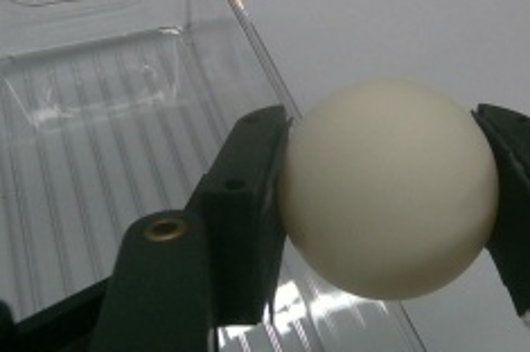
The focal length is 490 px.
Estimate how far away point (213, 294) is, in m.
0.066
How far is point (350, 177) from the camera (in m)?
0.069
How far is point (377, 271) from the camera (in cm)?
7.7
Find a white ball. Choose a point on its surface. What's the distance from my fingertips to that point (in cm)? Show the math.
Where the fingertips would meet: at (375, 147), depth ≈ 11.4 cm
White ball: at (389, 188), depth ≈ 6.7 cm
Forward = object depth - fingertip depth = 6.7 - 11.4 = -4.7 cm
Right of the fingertips ≈ -0.2 cm
Down from the fingertips ≈ 0.2 cm
Total distance = sqrt(forward^2 + right^2 + down^2) = sqrt((-4.7)^2 + (-0.2)^2 + 0.2^2) = 4.7 cm
